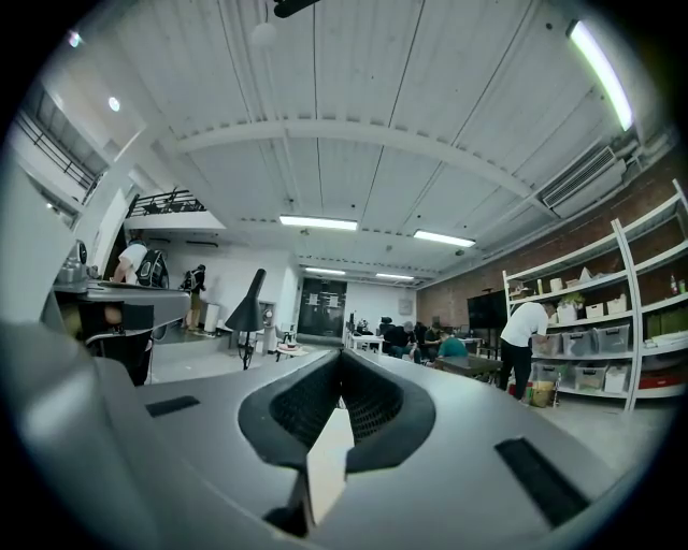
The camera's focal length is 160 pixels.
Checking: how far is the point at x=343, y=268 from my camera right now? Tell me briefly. About 5.02 meters from the camera.
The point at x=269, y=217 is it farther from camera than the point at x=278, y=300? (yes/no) No
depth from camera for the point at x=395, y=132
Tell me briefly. Looks like 1.28 meters.
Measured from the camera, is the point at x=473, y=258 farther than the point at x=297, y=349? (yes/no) Yes
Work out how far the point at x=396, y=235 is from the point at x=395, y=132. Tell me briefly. 2.17 meters or so.
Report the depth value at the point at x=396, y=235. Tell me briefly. I'd estimate 3.27 meters.
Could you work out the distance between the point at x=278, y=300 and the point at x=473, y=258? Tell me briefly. Best guess: 5.15 meters.
